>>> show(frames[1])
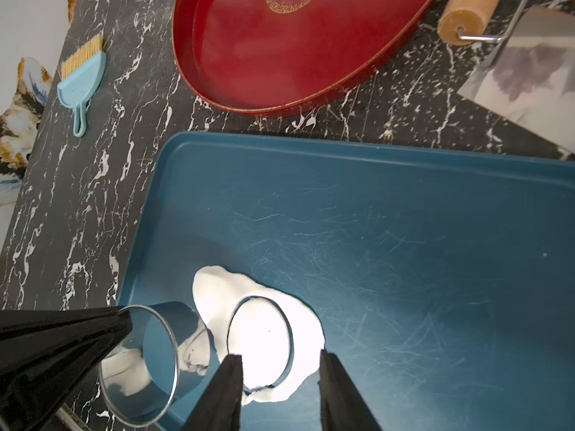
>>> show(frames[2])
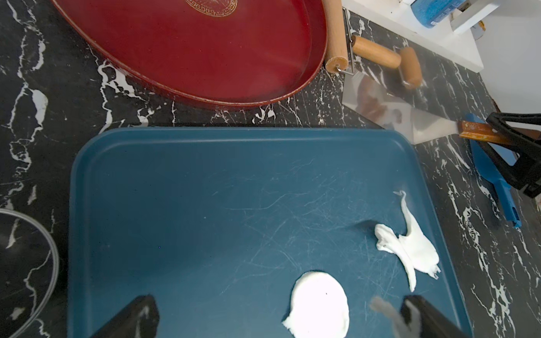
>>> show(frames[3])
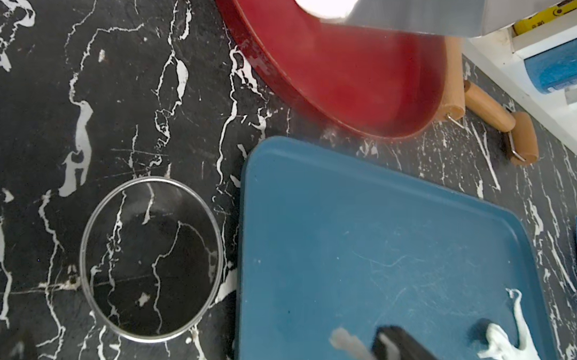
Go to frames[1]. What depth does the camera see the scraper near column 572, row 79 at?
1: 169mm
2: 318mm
1: 169mm
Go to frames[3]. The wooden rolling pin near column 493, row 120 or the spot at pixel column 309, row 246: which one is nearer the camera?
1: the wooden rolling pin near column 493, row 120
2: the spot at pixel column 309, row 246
2: the spot at pixel column 309, row 246
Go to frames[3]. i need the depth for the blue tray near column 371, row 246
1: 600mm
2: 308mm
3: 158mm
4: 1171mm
2: 308mm
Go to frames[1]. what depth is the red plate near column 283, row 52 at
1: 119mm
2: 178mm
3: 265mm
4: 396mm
3: 265mm
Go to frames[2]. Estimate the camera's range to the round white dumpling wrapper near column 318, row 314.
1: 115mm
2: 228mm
2: 228mm
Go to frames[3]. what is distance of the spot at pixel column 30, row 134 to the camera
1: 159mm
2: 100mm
1: 159mm
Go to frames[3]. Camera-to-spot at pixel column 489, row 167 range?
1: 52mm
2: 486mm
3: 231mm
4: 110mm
2: 486mm
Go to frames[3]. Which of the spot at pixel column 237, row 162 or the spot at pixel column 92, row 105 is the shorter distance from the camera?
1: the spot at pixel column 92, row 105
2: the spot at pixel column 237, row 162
1: the spot at pixel column 92, row 105
